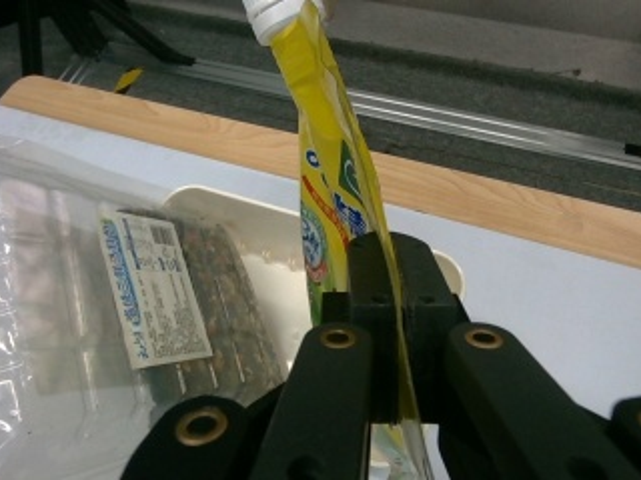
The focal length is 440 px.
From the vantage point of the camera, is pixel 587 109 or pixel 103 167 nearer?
pixel 103 167

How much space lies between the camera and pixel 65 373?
0.204m

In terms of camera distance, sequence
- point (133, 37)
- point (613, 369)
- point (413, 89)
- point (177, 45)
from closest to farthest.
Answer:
1. point (613, 369)
2. point (413, 89)
3. point (133, 37)
4. point (177, 45)

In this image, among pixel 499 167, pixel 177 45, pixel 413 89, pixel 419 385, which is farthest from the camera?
pixel 177 45

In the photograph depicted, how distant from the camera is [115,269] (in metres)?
0.246

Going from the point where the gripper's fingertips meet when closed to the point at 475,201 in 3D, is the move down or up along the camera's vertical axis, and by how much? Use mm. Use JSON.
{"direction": "up", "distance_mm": 46}

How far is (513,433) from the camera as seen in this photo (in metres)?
0.049

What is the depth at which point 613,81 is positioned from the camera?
1.207 m

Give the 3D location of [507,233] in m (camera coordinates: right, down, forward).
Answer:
(0.184, -0.007, 0.416)

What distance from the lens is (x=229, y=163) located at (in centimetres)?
49.0

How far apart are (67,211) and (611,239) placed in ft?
1.464

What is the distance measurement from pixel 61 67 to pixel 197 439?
1802 mm

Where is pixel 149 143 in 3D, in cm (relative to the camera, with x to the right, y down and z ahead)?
(-18.8, -10.7, 49.0)

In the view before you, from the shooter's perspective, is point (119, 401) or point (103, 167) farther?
point (103, 167)

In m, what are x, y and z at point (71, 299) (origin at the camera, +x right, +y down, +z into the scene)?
(-0.122, 0.029, 0.220)

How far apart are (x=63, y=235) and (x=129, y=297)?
0.046 m

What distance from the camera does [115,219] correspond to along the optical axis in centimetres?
26.4

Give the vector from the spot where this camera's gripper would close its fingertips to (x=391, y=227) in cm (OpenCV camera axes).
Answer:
(5.3, -1.9, 30.1)

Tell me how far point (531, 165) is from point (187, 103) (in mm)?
1025

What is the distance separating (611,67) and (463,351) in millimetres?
1530

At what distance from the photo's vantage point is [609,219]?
410mm

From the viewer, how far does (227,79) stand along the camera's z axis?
4.560 ft

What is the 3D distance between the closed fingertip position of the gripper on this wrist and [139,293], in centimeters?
18.2

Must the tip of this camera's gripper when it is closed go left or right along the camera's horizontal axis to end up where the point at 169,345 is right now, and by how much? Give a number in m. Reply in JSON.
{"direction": "left", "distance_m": 0.100}

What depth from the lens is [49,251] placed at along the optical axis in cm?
22.3

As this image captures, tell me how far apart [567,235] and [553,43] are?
1180 mm

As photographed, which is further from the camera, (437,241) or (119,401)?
(437,241)
